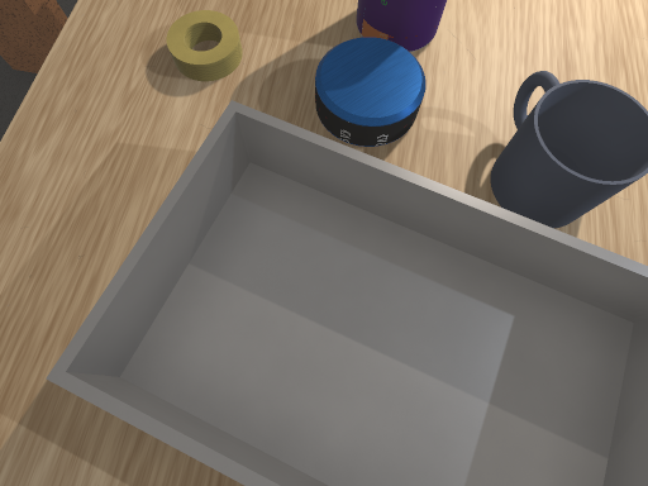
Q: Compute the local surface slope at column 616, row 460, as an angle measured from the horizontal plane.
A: 90 degrees
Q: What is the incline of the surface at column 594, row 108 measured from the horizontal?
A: 89 degrees
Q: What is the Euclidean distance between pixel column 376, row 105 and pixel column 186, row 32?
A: 7.0 in
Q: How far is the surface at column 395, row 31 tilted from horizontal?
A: 90 degrees
